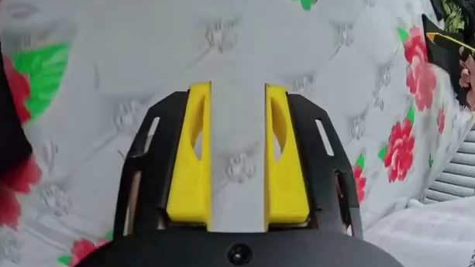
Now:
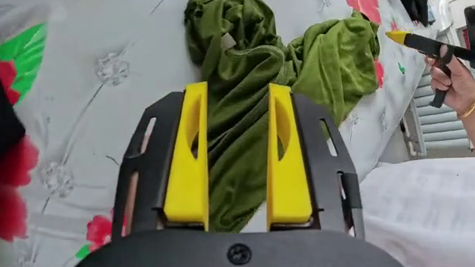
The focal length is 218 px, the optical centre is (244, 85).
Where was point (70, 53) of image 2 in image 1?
[91, 86]
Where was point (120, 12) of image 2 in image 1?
[156, 53]
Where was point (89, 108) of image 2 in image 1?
[99, 151]
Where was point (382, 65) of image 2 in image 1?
[414, 156]
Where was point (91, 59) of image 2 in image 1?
[111, 101]
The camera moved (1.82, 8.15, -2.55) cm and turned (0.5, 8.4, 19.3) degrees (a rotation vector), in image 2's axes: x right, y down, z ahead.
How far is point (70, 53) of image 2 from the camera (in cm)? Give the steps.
Same point in image 1: (91, 86)
Lens distortion: too large to triangulate
Depth ≈ 16.9 cm
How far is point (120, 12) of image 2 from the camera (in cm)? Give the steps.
Same point in image 1: (156, 53)
Lens distortion: too large to triangulate
Depth ≈ 20.2 cm
